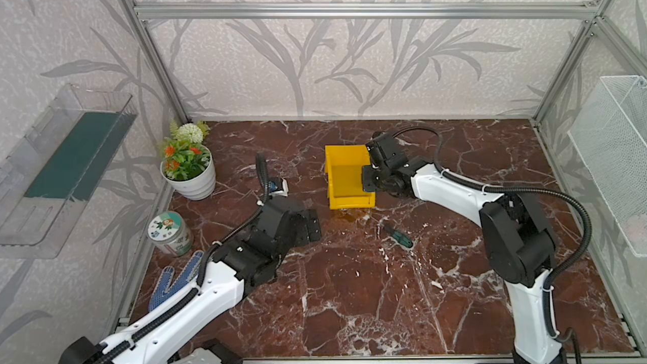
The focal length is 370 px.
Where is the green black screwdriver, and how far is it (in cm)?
(403, 237), 94.3 cm
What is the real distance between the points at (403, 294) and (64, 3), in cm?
95.8
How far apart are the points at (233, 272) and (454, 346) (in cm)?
52.7
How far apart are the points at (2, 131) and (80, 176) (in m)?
0.146
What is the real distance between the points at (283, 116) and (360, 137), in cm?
28.4
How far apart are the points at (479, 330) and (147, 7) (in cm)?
111.2
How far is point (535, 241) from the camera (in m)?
0.561
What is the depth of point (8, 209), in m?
0.633
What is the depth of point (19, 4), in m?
0.652
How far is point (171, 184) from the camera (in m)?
0.959
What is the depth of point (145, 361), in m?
0.425
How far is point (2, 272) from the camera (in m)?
0.624
